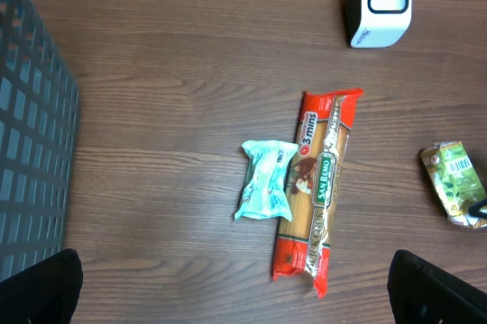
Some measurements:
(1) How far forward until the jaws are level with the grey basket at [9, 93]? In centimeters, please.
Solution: 18 cm
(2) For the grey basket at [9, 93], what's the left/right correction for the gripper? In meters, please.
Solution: Left by 0.19 m
